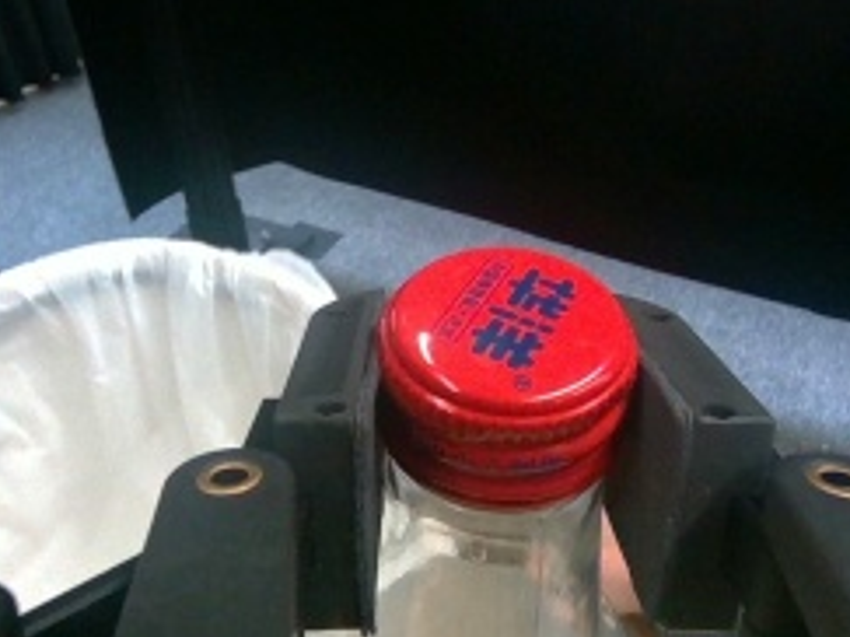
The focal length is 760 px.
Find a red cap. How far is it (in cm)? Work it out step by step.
Location: (505, 327)
Endpoints: (383, 378), (634, 378)
Span in the image = 634 - 383 = 251 px
True span ≈ 2.9 cm
Distance from the camera = focal length · true span / span in the image = 760 · 2.9 / 251 = 8.8 cm
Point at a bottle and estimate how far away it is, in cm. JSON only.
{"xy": [466, 474], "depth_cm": 8.7}
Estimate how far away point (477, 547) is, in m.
0.09
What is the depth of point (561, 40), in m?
1.20
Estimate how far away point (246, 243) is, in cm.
165.6
